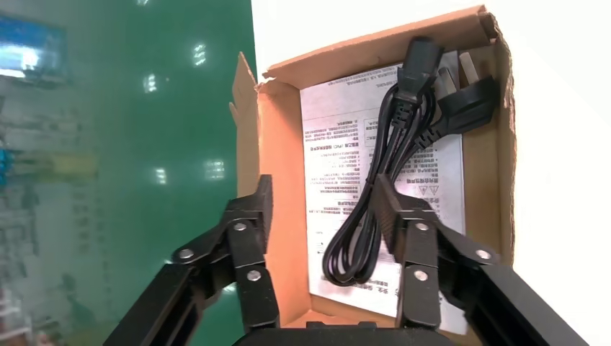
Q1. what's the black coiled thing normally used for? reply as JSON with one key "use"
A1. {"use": "connecting an electrical device to a mains outlet"}

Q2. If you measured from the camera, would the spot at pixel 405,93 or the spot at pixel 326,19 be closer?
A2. the spot at pixel 405,93

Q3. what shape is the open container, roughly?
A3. It's roughly rectangular.

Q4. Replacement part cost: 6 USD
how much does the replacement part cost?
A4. The replacement part costs 6 USD.

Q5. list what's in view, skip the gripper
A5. There's an open cardboard box holding a coiled black power cord and printed paper, with a shiny green surface on the left and a white surface on the right.

